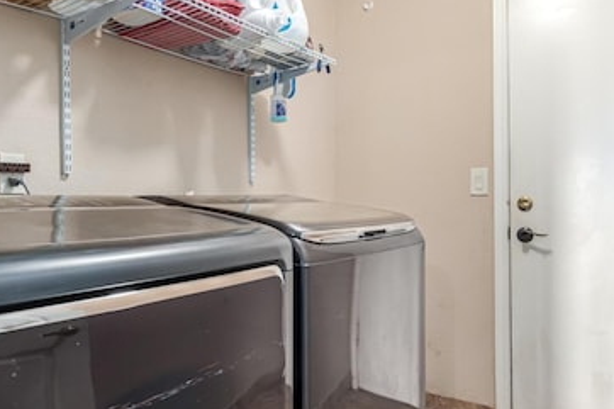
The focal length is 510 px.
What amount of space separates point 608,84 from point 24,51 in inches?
84.5

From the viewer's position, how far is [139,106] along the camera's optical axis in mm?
1664

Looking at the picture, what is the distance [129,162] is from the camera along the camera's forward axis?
1.63 meters

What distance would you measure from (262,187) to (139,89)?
76 centimetres

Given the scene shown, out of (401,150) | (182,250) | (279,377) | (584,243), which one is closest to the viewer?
(182,250)

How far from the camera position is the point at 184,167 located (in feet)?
6.03

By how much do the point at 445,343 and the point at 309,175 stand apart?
1055 millimetres

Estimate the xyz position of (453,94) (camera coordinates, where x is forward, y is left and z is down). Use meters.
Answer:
(2.45, -0.69, -0.53)

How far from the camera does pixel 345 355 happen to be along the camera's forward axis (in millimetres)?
1236

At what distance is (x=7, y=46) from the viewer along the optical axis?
4.28 feet

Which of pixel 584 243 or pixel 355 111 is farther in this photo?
pixel 355 111

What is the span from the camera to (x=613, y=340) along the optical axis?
2159 mm

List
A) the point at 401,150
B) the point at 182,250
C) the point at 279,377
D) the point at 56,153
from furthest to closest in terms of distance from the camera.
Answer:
the point at 401,150 → the point at 56,153 → the point at 279,377 → the point at 182,250

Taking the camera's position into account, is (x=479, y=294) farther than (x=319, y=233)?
Yes

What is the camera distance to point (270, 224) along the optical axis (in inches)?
44.9

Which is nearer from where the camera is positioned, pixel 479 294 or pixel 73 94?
pixel 73 94

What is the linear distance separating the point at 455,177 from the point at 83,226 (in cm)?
196

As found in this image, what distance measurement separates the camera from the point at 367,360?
1.32m

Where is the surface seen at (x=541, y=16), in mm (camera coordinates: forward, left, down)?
(2250, -1014, -819)

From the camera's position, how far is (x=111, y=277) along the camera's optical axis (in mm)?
694

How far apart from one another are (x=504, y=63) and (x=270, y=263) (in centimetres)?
179

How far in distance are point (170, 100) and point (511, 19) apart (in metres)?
1.57

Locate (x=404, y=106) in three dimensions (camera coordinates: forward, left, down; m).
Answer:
(2.59, -0.49, -0.50)
